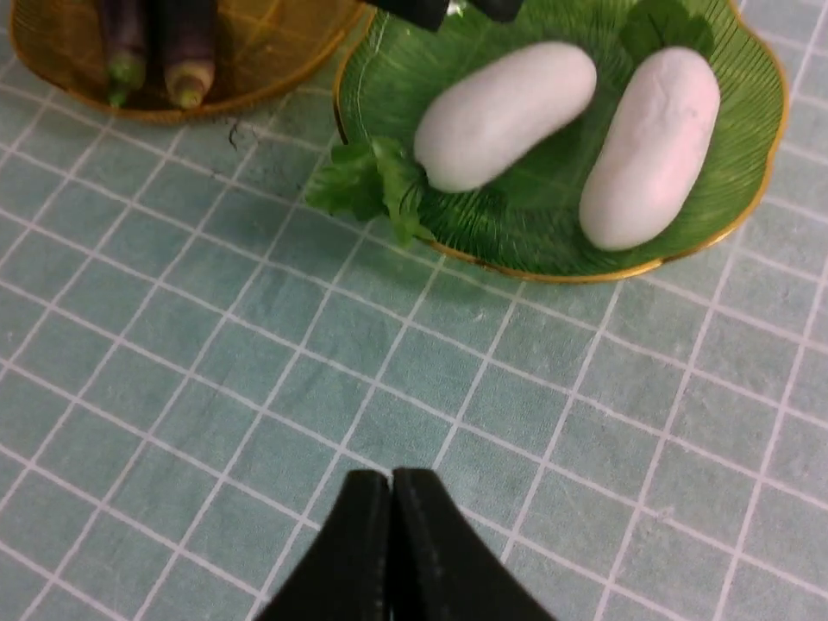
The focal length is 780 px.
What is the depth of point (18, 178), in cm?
50.9
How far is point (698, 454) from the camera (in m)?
0.392
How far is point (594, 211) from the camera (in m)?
0.413
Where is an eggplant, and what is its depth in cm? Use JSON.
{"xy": [180, 40], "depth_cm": 49.2}
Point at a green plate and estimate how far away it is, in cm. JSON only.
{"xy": [506, 227], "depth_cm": 46.2}
